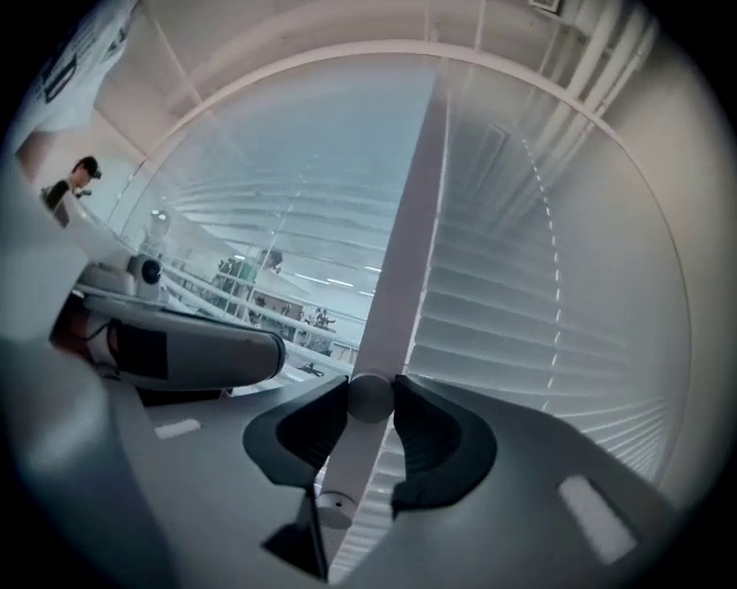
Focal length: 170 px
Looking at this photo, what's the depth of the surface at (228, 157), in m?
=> 0.25 meters
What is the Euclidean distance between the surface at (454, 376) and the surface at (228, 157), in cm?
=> 53 centimeters
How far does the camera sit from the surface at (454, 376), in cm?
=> 13 centimeters
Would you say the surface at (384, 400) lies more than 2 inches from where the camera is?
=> yes
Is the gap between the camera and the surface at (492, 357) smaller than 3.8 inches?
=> no
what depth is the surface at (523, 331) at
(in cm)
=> 14 centimeters
